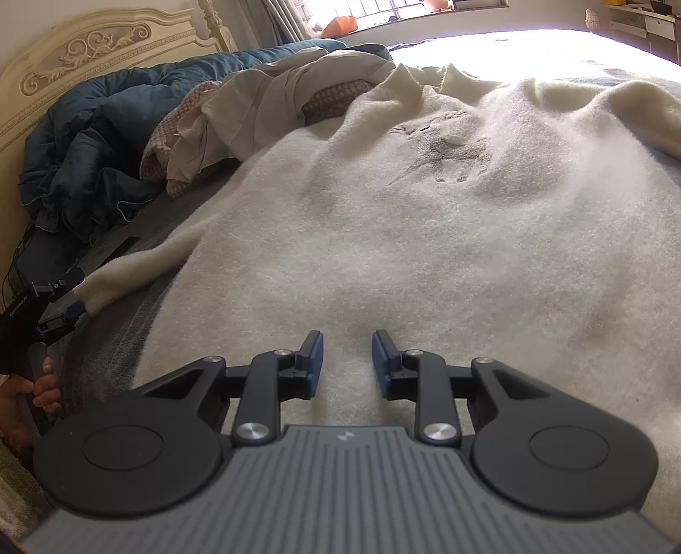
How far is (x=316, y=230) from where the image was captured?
26.0 cm

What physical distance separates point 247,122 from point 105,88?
0.818m

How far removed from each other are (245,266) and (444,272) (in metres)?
0.154

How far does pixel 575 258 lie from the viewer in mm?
147

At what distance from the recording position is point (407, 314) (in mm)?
170

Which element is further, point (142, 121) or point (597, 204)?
point (142, 121)

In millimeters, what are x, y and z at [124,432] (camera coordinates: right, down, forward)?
(-47, 36, 48)

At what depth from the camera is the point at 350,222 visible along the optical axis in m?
0.253

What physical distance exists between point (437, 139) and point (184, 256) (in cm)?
29.6

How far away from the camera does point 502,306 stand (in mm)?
150

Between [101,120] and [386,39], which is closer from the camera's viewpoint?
[101,120]

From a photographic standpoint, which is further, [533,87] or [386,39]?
[386,39]

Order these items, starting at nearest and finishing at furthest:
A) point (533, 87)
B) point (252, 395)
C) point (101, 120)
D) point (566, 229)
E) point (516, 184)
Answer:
point (252, 395), point (566, 229), point (516, 184), point (533, 87), point (101, 120)

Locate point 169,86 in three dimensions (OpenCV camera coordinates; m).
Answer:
(-0.519, -0.523, 0.727)

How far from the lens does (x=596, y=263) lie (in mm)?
138

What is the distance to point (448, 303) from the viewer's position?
165 mm

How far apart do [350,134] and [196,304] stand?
0.827ft

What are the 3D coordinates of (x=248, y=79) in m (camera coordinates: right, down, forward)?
(-0.181, -0.347, 0.510)

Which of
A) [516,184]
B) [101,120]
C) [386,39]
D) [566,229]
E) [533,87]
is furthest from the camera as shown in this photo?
[386,39]

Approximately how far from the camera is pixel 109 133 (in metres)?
0.647

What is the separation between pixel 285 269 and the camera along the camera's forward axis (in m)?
0.235

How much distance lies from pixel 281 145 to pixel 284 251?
0.185m

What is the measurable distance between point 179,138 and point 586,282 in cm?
70.7
